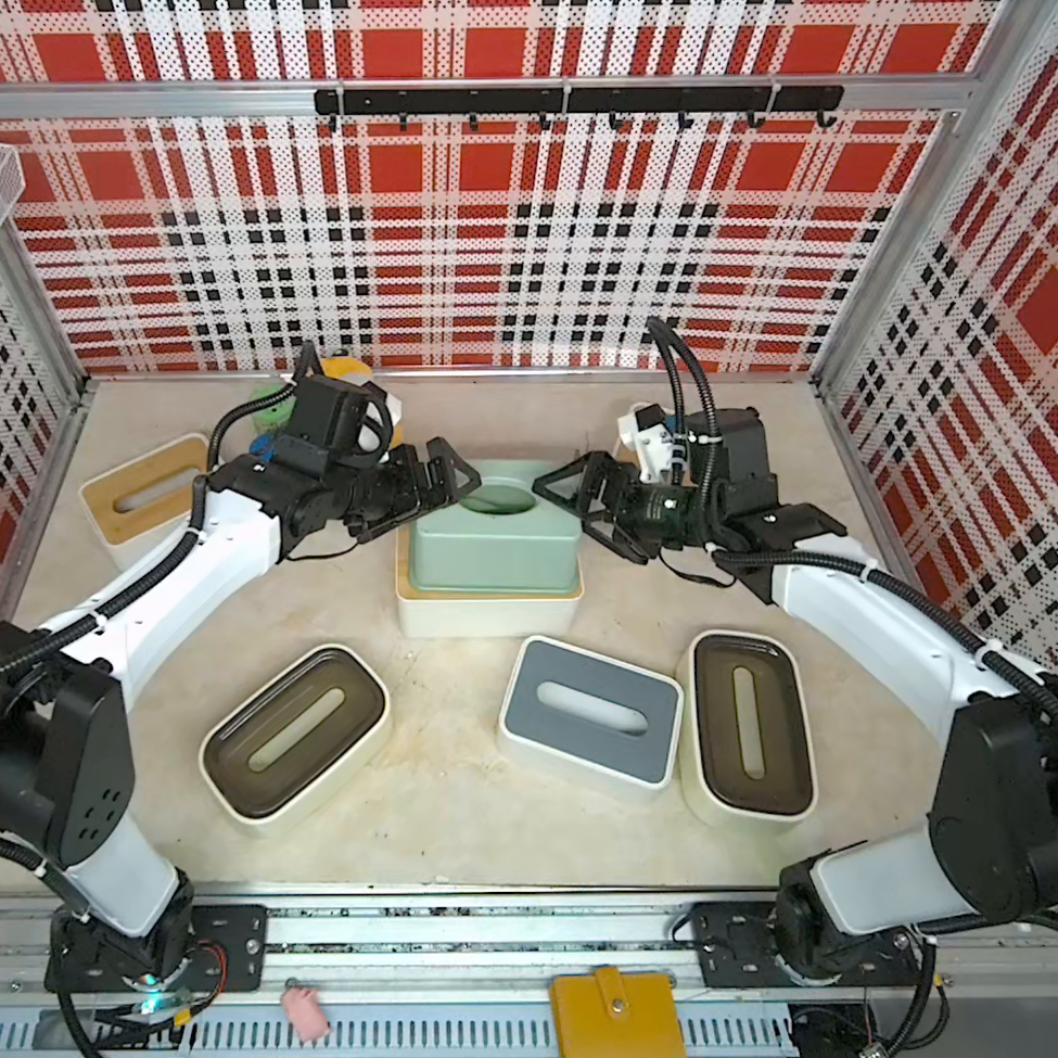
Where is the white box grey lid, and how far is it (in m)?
(570, 715), 0.874 m
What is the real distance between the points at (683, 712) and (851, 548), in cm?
32.1
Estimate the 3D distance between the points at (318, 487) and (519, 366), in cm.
71.0
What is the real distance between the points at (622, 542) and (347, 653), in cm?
32.2
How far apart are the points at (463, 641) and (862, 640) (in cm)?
49.9
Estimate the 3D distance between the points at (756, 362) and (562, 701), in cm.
68.6
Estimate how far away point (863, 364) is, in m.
1.191
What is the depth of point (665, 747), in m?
0.813
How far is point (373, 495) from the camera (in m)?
0.731
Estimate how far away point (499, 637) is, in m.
0.965
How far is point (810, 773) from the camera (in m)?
0.786
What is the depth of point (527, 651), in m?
0.882
